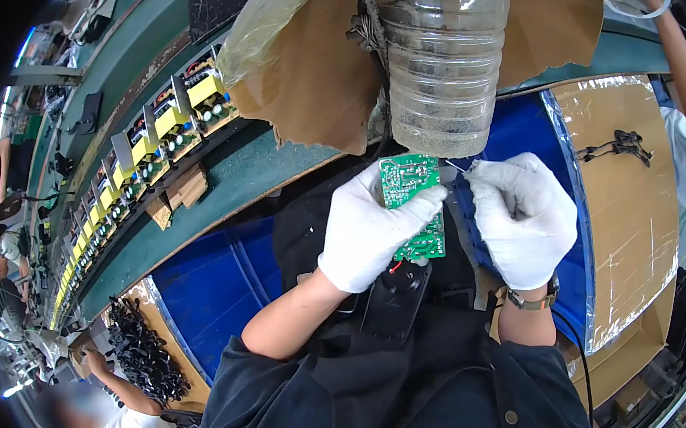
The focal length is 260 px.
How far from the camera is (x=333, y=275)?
0.208m

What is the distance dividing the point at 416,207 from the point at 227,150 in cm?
24.2

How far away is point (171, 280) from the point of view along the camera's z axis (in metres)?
0.452

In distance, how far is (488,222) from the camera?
0.499ft

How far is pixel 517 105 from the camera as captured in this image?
326mm

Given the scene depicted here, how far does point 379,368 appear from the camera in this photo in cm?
20.7

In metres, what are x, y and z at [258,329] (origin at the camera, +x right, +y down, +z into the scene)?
(-0.112, 0.144, 0.293)

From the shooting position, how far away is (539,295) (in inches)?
7.36

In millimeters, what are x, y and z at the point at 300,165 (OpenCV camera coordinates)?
(-48, -54, 280)

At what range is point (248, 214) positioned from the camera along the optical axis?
87.1cm

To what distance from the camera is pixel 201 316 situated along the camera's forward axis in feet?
1.557

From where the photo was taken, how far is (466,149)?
13.5 centimetres

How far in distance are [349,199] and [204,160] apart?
0.216 m

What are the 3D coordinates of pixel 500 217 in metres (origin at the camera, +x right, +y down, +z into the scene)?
(0.104, 0.001, 0.148)

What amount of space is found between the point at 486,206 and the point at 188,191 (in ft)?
1.075
